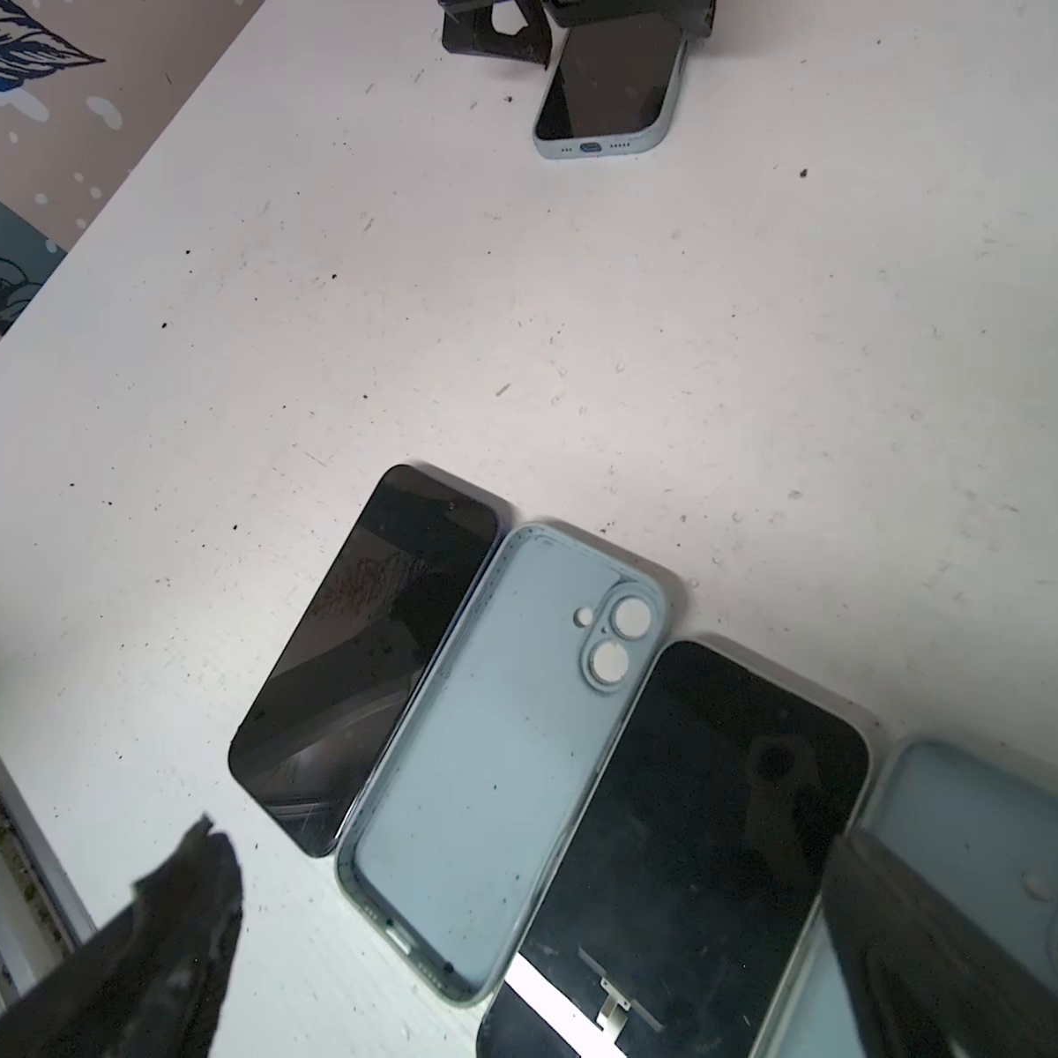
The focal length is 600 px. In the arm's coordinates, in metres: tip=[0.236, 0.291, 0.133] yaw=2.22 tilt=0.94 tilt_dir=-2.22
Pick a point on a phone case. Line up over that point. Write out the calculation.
Phone case: at (461, 828)
Spot straight below the gripper: (657, 830)
Error right in the image: about -0.073 m
Error up in the image: about 0.000 m
Image right, in the arm's axes = (cos(yaw), sin(yaw)) = (cos(2.22), sin(2.22)) = (-0.605, 0.797)
Image up, in the arm's axes = (-sin(yaw), cos(yaw)) = (-0.797, -0.605)
Move = error right * image right + error up * image up = -0.073 * (-0.605, 0.797) + 0.000 * (-0.797, -0.605) = (0.044, -0.058) m
Target = tip + move = (0.236, 0.291) + (0.044, -0.058) = (0.280, 0.233) m
Length of the move = sqrt(0.044^2 + (-0.058)^2) = 0.073 m
Already lined up (within 0.02 m)? 0.073 >= 0.02, so no
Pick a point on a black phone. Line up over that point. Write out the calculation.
Black phone: at (426, 534)
Spot straight below the gripper: (657, 830)
Error right in the image: about -0.088 m
Error up in the image: about 0.109 m
Image right, in the arm's axes = (cos(yaw), sin(yaw)) = (cos(2.22), sin(2.22)) = (-0.605, 0.797)
Image up, in the arm's axes = (-sin(yaw), cos(yaw)) = (-0.797, -0.605)
Move = error right * image right + error up * image up = -0.088 * (-0.605, 0.797) + 0.109 * (-0.797, -0.605) = (-0.034, -0.136) m
Target = tip + move = (0.236, 0.291) + (-0.034, -0.136) = (0.202, 0.155) m
Length of the move = sqrt((-0.034)^2 + (-0.136)^2) = 0.140 m
Already lined up (within 0.02 m)? 0.140 >= 0.02, so no
